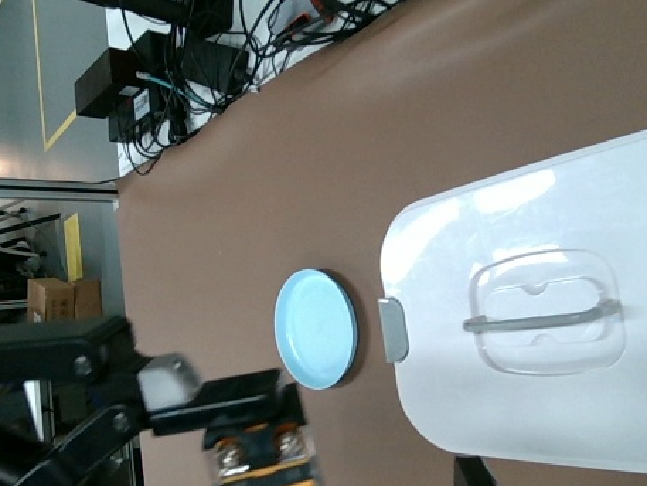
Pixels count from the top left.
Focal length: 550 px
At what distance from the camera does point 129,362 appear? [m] About 0.158 meters
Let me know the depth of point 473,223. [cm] About 47.6 centimeters
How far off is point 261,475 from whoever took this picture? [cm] About 14.2 centimeters
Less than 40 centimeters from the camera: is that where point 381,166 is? No
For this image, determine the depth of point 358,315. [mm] About 791 millimeters
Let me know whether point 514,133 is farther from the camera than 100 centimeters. No
